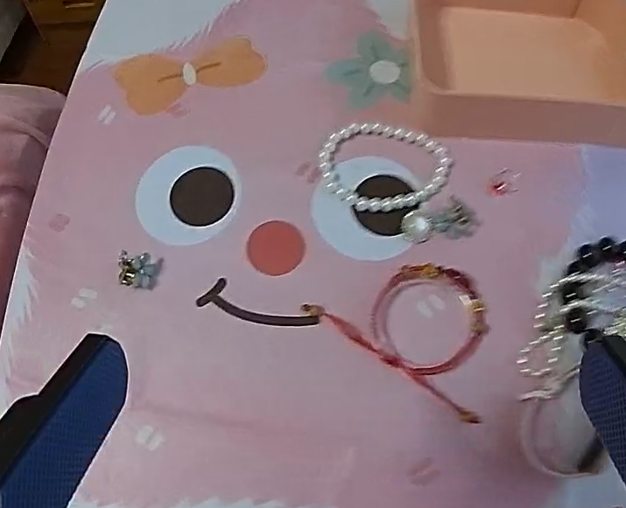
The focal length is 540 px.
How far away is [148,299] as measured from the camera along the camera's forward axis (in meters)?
0.303

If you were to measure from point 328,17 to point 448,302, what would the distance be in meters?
0.232

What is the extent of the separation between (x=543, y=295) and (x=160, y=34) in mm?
329

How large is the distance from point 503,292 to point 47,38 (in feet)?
4.354

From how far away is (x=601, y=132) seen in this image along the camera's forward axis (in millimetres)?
315

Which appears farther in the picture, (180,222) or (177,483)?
(180,222)

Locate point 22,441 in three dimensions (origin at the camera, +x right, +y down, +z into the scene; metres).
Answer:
(-0.048, 0.032, 0.077)

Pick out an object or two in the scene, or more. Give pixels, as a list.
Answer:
- red string bracelet [429, 324]

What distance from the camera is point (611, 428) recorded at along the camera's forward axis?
0.308 ft

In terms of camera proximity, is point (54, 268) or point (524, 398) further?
point (54, 268)

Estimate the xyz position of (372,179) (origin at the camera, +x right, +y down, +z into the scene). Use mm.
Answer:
(36, -45, 326)

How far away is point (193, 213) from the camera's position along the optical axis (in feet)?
1.055

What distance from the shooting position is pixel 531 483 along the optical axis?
0.836ft

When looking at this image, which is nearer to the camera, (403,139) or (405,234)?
(405,234)

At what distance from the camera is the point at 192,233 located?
0.317 metres

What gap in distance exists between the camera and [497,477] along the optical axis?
0.847 ft

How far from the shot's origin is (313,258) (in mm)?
309

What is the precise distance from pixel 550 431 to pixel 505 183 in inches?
6.09
